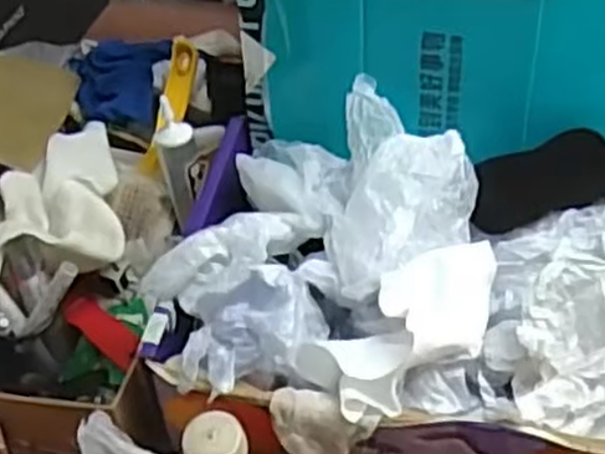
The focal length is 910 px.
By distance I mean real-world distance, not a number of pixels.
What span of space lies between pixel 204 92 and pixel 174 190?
150mm

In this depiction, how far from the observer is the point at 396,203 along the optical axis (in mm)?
712

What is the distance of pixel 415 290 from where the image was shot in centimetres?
68.9

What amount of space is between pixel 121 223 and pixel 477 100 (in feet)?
1.14

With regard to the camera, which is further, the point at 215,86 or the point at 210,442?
the point at 215,86

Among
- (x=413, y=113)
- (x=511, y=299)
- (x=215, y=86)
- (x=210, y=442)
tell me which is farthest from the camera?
(x=215, y=86)

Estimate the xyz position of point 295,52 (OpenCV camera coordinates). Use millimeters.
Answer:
(-7, -156, 811)

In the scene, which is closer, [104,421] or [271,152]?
[104,421]

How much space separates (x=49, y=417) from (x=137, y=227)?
0.20 m

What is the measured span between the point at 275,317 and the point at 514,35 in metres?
0.30

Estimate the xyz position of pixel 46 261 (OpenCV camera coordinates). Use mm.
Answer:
(-220, 30, 775)

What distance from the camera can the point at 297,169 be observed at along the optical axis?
79.7 centimetres

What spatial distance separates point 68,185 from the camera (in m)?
0.83

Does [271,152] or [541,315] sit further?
[271,152]

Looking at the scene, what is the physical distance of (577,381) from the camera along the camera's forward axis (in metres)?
0.66

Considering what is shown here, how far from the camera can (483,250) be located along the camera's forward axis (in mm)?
708

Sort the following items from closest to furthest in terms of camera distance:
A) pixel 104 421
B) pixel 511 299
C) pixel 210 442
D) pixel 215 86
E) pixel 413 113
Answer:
pixel 210 442 < pixel 104 421 < pixel 511 299 < pixel 413 113 < pixel 215 86

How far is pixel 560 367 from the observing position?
67.9cm

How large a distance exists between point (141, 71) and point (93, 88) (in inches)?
2.10

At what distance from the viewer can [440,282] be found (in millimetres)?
691

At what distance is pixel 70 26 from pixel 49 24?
0.217 ft

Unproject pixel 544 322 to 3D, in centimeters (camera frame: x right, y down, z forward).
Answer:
(17.5, 6.9, 67.4)

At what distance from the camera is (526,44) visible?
73.0 cm
